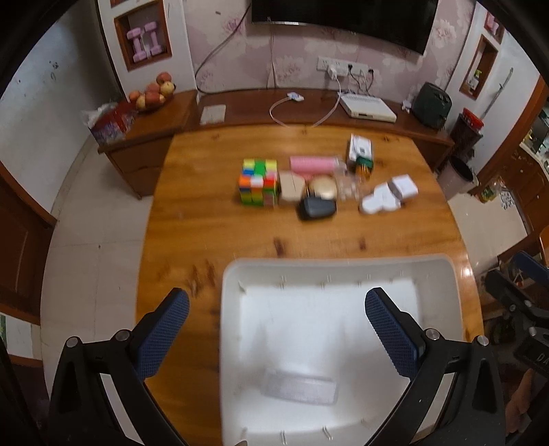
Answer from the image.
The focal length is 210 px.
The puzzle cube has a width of 0.057 m.
